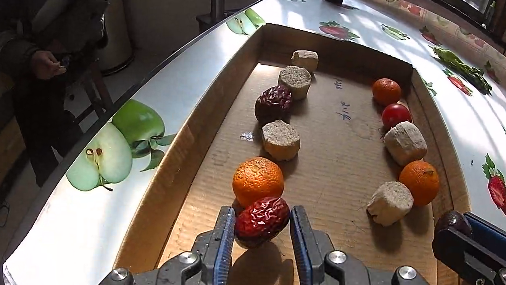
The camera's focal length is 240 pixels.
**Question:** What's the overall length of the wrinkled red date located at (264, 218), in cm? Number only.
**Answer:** 3.2

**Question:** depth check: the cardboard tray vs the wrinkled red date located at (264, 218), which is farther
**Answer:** cardboard tray

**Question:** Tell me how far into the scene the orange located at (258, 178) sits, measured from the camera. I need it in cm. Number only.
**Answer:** 13.3

